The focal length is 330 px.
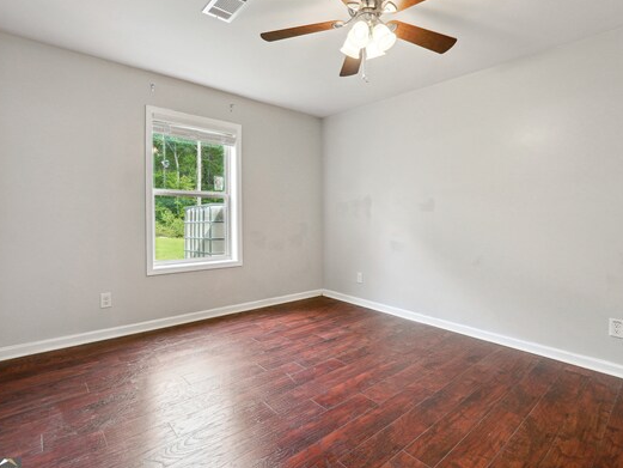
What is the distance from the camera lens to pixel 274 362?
2.62 metres

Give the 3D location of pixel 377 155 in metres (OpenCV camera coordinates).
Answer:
(0.81, -0.96, 3.95)

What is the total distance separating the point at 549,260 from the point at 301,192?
2.92m

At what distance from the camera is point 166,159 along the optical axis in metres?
3.49

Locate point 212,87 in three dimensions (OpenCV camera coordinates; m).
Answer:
(-1.08, -1.60, 3.62)

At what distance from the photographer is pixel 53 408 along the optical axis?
6.69 feet

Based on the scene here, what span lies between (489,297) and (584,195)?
3.73 ft

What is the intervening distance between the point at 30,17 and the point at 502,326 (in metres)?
4.42

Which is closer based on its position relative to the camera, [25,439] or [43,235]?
[25,439]

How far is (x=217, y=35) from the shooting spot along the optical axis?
251 centimetres

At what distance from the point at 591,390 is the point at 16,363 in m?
4.13

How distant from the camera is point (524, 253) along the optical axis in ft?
9.04

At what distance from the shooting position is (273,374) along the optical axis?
2423 millimetres

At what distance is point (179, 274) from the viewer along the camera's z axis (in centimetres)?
353

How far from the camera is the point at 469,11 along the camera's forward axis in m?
2.11

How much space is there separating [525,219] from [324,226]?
2.57 metres

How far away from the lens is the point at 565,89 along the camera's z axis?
248 centimetres

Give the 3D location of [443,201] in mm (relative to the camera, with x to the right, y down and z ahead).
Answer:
(1360, -335, 3320)

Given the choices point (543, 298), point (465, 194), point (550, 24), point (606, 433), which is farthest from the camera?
point (465, 194)

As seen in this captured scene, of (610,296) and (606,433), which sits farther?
(610,296)

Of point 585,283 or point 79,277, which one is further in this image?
point 79,277

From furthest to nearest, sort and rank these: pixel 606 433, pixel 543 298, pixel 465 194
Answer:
pixel 465 194, pixel 543 298, pixel 606 433

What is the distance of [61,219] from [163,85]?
1559 millimetres
